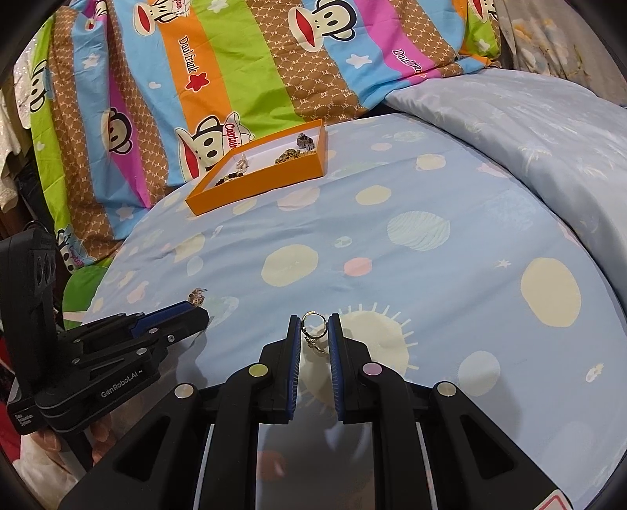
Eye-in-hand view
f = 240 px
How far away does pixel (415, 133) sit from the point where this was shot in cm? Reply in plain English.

Measured from the camera, pixel (415, 133) is 30.4 cm away.

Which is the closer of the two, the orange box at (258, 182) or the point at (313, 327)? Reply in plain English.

Comparing the orange box at (258, 182) and the point at (313, 327), the smaller distance from the camera belongs to the point at (313, 327).

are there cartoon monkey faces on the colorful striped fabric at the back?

yes, several of them

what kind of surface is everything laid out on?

It's a soft, light blue fabric printed with dots and other shapes, like bedding.

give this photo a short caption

gripper holding a small ring

